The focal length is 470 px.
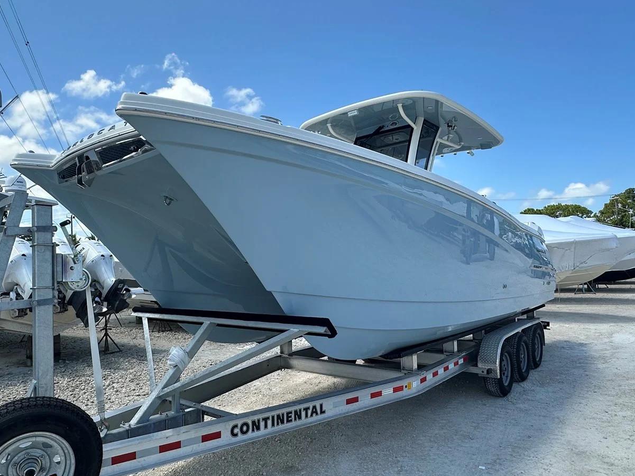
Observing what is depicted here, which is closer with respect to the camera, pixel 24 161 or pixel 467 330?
pixel 24 161

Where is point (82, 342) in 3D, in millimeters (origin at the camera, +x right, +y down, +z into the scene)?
(-4726, 2098, 9082)

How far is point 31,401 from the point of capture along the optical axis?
2.13 m

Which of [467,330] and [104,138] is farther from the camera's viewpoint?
[467,330]

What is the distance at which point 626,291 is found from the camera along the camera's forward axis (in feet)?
66.9

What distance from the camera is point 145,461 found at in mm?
2504

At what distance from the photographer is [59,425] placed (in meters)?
2.14

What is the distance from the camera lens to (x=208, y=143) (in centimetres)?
244

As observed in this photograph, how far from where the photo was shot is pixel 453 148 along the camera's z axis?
5752 millimetres

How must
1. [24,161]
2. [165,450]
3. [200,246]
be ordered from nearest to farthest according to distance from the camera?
1. [165,450]
2. [24,161]
3. [200,246]

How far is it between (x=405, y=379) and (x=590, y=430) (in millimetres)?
1706

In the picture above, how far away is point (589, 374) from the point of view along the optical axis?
632 centimetres

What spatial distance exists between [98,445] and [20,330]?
5921 mm

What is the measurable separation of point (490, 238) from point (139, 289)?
438 centimetres

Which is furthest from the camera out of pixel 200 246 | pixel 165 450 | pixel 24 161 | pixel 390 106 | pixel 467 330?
pixel 467 330

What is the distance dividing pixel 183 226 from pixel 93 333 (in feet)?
3.32

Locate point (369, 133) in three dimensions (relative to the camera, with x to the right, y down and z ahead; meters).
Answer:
(0.54, -1.08, 5.00)

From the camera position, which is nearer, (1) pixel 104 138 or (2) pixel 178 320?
(1) pixel 104 138

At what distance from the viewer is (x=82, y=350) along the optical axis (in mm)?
8205

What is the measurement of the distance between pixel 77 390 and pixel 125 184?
3591mm

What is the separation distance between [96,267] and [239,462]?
162 inches

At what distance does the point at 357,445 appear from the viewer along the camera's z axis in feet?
12.5

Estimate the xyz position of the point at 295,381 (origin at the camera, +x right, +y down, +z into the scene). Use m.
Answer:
(-0.29, 1.81, 5.87)
